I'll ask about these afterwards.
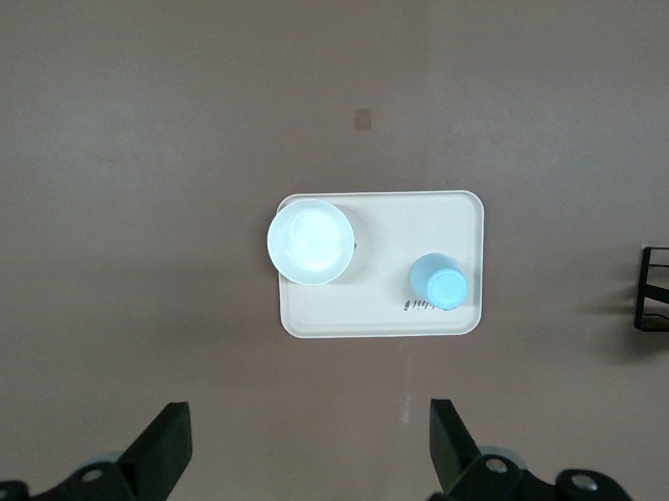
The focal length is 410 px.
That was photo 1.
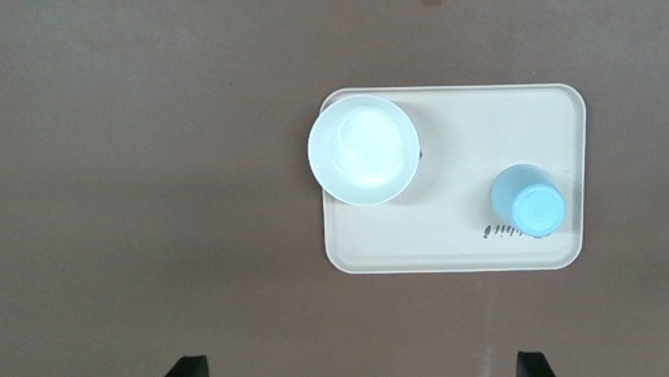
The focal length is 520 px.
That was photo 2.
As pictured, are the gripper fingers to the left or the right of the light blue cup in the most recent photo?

Left.

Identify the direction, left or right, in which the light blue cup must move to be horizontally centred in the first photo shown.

Left.

